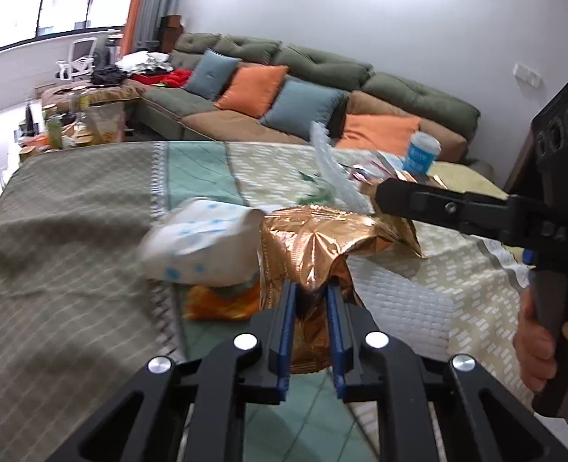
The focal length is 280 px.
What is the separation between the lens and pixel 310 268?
12.2 centimetres

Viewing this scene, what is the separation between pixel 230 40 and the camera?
198.8 cm

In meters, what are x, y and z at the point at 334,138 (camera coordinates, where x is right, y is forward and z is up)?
(0.286, 1.538, 0.526)

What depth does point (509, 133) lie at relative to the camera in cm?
118.0

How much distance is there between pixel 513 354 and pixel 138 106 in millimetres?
2460

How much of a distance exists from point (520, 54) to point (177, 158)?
182.8cm

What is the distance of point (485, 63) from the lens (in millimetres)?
1107

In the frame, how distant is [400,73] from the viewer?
4.789 feet

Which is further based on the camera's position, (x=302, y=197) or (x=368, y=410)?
(x=302, y=197)

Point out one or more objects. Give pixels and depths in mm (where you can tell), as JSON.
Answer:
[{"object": "sofa", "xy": [321, 68], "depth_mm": 1552}, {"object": "orange wrapper", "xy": [220, 307], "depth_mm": 174}, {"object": "patterned cloth", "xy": [59, 277]}, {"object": "crumpled gold foil wrapper", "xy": [312, 245], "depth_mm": 128}]

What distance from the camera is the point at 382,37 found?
1.434m

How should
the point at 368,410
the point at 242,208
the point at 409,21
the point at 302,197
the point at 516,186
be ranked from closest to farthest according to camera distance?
the point at 368,410, the point at 242,208, the point at 302,197, the point at 516,186, the point at 409,21

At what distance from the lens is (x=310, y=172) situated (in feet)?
1.278

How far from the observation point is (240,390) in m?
0.068

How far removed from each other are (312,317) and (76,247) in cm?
19.6

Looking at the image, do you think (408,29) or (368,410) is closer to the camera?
(368,410)

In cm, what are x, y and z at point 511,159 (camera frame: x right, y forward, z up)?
(132.5, 122.7, 40.9)

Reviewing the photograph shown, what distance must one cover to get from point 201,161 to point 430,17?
5.805 feet
